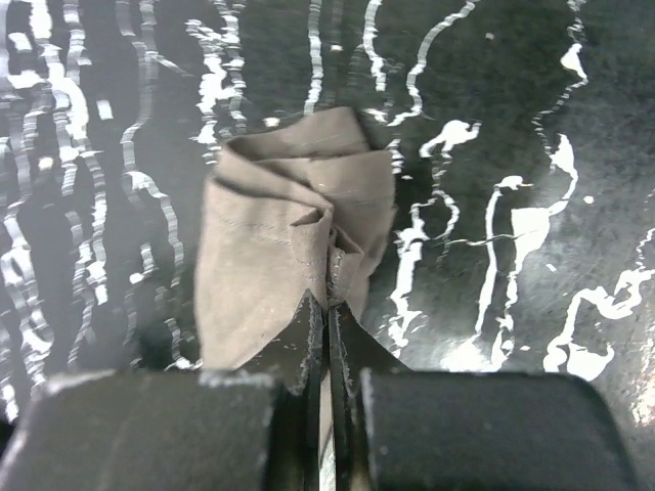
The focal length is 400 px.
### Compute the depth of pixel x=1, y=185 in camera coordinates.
25.5 centimetres

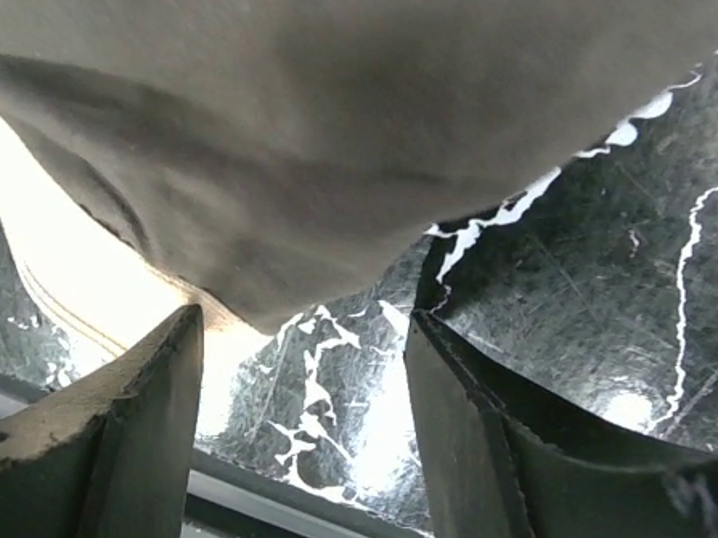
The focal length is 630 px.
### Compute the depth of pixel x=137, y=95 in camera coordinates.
12.6 centimetres

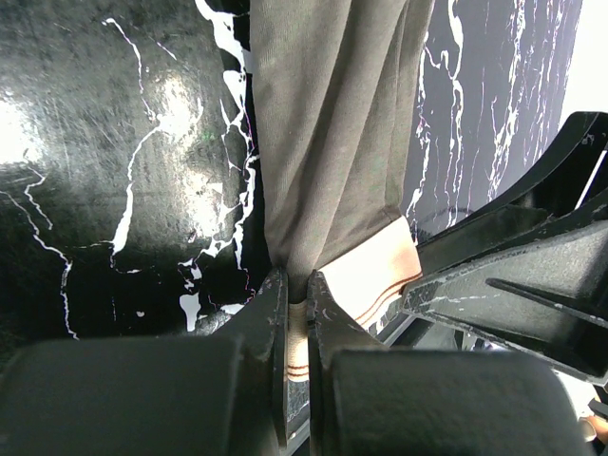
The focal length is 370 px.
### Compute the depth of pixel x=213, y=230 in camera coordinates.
12.5 centimetres

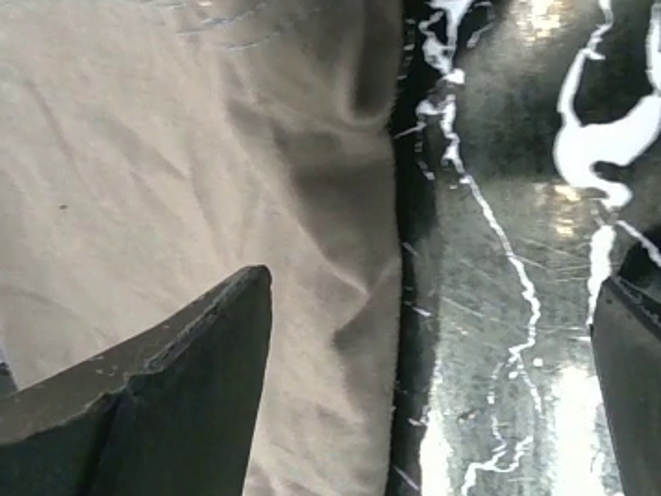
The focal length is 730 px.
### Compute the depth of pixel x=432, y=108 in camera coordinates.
15.3 centimetres

